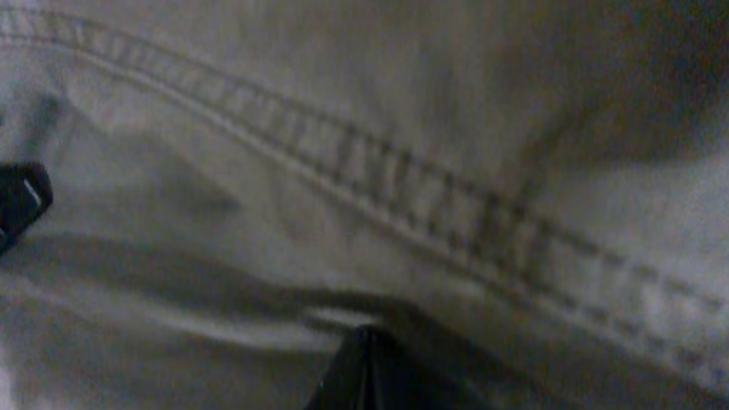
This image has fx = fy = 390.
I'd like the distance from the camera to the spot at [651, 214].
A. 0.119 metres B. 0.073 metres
B. 0.073 metres

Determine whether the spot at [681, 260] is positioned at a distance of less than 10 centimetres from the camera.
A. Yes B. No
A. Yes

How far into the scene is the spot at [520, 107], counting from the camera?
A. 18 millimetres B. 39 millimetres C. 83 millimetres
C. 83 millimetres

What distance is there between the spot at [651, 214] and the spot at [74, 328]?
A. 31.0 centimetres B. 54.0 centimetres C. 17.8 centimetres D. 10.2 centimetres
C. 17.8 centimetres

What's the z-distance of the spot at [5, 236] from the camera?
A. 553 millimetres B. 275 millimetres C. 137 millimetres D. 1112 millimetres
C. 137 millimetres

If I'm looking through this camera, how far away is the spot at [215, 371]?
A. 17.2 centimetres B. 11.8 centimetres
B. 11.8 centimetres

